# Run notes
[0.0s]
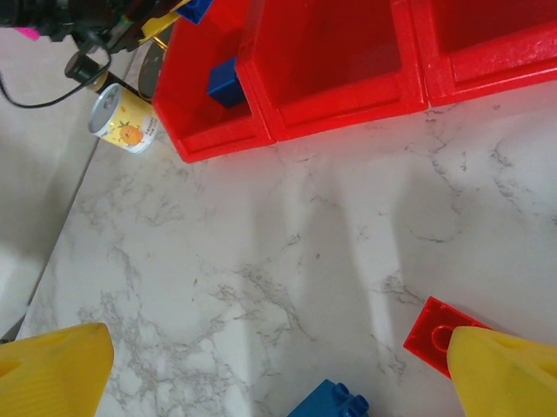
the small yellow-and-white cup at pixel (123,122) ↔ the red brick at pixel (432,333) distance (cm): 42.2
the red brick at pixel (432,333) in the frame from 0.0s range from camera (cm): 17.9
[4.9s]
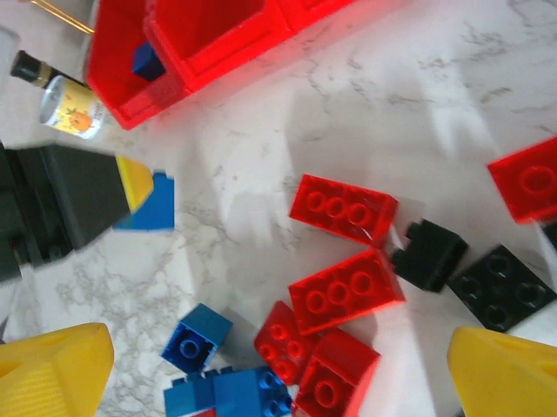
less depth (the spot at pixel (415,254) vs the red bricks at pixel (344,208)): spot at pixel (415,254)
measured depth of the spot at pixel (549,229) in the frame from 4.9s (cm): 14.7
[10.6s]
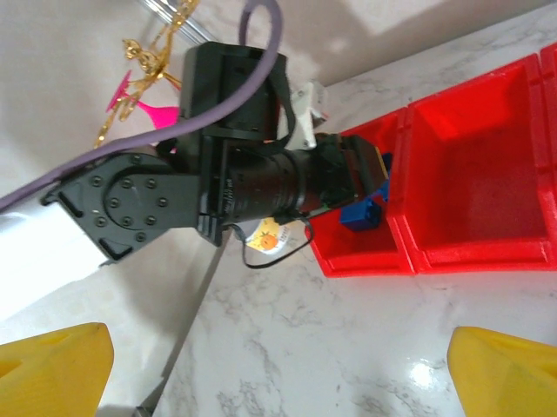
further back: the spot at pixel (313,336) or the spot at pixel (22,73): spot at pixel (22,73)
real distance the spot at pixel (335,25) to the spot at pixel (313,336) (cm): 49.1
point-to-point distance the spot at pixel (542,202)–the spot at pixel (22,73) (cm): 70.4
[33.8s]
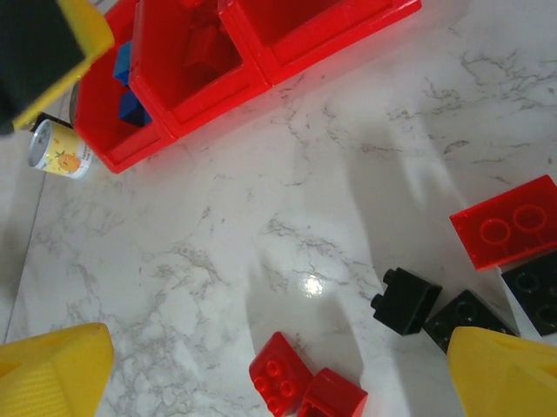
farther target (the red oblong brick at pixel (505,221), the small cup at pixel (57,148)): small cup
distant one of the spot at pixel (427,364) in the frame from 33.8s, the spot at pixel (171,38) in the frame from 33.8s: spot at pixel (171,38) in the frame from 33.8s
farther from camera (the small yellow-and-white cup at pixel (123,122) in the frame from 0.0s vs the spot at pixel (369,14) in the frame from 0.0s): small yellow-and-white cup at pixel (123,122) in the frame from 0.0s
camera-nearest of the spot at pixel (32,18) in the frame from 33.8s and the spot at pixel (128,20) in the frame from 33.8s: spot at pixel (32,18) in the frame from 33.8s
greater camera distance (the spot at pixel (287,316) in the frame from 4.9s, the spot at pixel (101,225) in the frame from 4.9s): spot at pixel (287,316) in the frame from 4.9s
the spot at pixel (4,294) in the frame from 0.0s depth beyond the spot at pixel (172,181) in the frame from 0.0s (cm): 16.3
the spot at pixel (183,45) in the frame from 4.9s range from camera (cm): 31.7
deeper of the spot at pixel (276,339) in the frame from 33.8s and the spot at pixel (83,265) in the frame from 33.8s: spot at pixel (83,265) in the frame from 33.8s
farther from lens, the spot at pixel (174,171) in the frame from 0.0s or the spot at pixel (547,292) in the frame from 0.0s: spot at pixel (174,171) in the frame from 0.0s
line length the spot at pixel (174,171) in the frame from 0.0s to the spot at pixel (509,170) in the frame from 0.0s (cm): 34.0
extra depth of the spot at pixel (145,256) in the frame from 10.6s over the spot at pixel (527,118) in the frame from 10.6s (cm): 34.2
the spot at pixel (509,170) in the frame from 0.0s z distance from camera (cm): 20.1
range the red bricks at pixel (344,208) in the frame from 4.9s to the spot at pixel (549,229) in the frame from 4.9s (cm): 10.1
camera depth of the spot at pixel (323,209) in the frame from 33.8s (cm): 26.0
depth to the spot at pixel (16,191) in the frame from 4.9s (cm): 16.6
